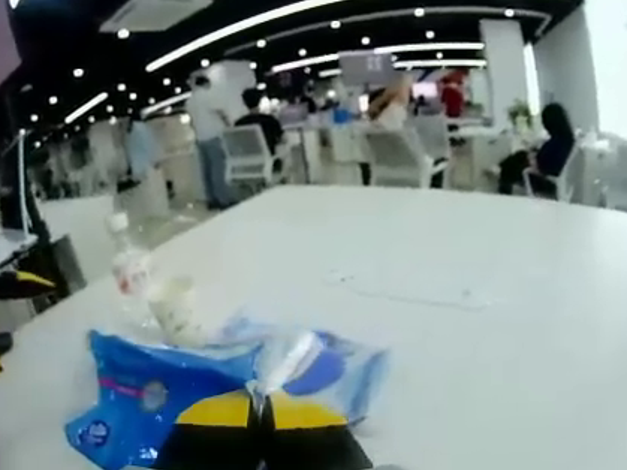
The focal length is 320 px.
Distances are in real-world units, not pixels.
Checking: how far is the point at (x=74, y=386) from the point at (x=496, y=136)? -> 3.16 m
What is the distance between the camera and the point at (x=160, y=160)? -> 4.48 m
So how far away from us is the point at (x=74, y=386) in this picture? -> 0.29 m
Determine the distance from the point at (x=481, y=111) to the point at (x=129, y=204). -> 6.03 m
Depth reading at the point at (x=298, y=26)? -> 4.46 m
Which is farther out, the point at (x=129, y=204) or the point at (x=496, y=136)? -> the point at (x=129, y=204)
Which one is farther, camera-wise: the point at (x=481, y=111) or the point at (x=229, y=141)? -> the point at (x=481, y=111)
